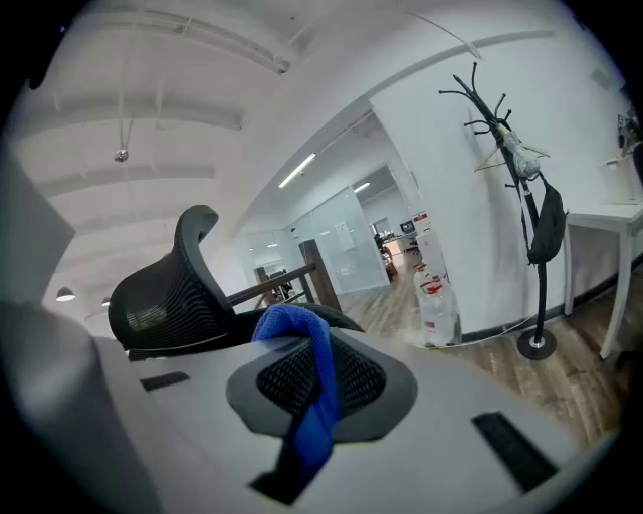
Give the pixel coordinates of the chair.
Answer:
[166,296]

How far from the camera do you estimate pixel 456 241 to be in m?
0.861

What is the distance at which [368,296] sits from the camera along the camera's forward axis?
298.5 cm

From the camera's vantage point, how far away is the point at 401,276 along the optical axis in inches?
132.24

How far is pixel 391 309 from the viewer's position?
2.054 m

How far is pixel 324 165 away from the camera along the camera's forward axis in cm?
316.2

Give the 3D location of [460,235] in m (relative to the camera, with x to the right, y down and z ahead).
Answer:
(0.922, -0.136, 0.835)

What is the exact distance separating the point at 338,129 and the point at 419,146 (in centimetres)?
83.3

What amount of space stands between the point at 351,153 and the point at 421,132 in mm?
2550

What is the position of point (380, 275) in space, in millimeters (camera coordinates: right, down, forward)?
(1216, 452, 3259)

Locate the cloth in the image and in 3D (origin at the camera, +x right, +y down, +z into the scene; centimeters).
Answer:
(326, 379), at (0.0, 8.4, 8.6)

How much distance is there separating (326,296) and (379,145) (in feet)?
10.069

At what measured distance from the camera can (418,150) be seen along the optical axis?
851 millimetres

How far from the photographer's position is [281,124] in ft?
4.768

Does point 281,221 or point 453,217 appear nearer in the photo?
point 453,217

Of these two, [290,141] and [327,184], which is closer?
[290,141]

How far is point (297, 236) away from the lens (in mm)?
4506

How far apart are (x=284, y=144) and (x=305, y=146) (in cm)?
31.7

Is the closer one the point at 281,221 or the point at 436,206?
the point at 436,206
